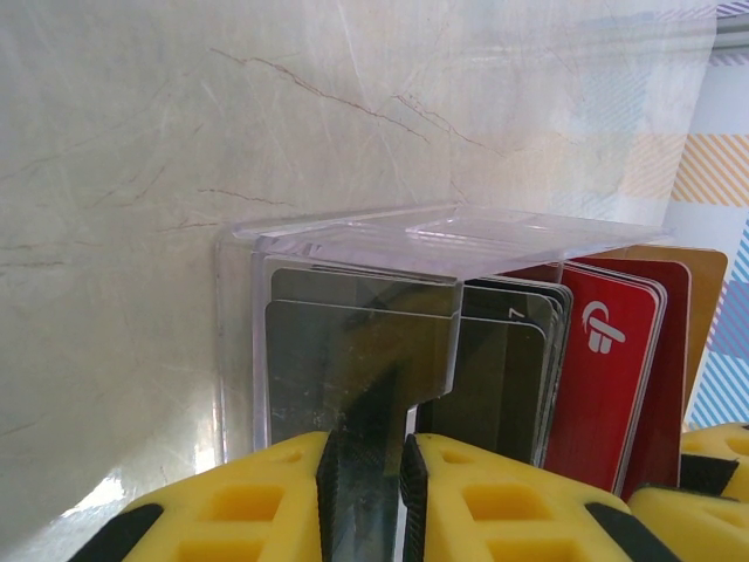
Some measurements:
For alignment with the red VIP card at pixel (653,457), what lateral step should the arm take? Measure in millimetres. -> That's 65 millimetres to the right.
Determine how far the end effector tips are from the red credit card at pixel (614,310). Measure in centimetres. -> Roughly 6.0 centimetres.
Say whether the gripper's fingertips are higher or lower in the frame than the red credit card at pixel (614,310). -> In the frame, the gripper's fingertips appear lower than the red credit card at pixel (614,310).
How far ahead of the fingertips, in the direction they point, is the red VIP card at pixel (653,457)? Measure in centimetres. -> Estimated 0.8 centimetres.
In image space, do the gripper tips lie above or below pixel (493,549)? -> In the image, the gripper tips are above pixel (493,549).
